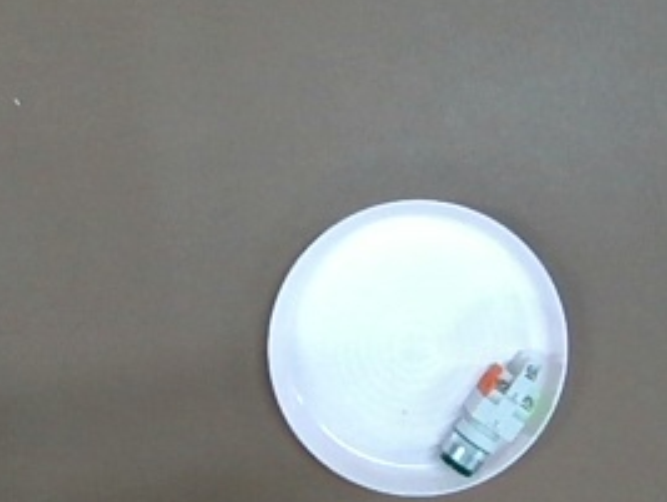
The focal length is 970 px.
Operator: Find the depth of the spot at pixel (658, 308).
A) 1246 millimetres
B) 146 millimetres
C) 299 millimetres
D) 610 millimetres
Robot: D
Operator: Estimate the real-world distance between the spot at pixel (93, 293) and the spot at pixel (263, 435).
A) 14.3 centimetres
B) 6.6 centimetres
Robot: A
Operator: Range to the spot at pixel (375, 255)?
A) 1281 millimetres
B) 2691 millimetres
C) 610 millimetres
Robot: C
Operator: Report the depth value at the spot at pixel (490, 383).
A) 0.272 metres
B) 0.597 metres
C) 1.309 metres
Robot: B
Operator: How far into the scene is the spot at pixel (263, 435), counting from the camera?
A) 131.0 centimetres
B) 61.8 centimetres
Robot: B
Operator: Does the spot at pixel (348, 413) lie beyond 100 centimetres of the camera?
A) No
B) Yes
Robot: A
